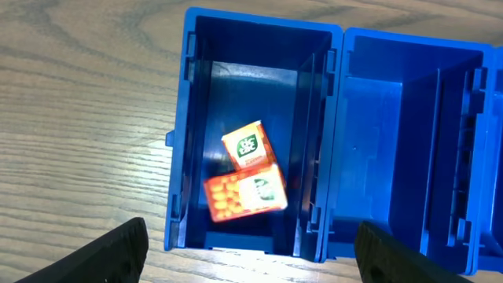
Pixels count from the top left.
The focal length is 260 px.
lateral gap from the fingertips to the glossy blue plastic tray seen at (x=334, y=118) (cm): right by 5.0
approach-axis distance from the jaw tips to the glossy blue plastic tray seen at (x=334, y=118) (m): 0.082
